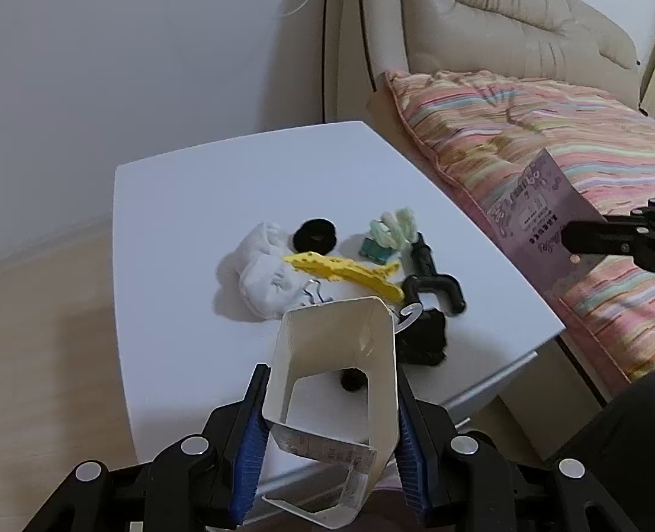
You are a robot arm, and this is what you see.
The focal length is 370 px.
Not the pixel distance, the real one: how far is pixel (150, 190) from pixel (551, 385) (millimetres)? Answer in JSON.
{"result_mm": 640}
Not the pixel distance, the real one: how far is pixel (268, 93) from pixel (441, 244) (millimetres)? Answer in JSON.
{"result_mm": 815}
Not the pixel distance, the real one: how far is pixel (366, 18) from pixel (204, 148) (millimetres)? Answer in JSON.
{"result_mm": 538}
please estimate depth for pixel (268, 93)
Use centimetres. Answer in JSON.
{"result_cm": 94.1}
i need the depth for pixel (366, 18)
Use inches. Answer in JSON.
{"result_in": 26.7}
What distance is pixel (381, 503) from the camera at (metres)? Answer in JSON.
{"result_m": 0.476}
